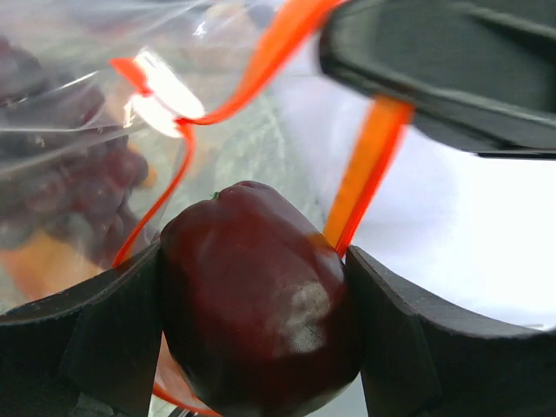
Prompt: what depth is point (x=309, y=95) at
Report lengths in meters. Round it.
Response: 0.65 m

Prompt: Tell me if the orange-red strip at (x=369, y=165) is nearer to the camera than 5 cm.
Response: no

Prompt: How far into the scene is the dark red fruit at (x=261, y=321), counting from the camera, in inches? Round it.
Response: 4 in

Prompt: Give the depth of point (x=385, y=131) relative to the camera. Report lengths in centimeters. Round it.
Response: 10 cm

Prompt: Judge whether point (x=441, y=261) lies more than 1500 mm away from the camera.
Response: no

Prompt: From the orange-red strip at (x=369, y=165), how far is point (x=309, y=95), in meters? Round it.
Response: 0.58 m

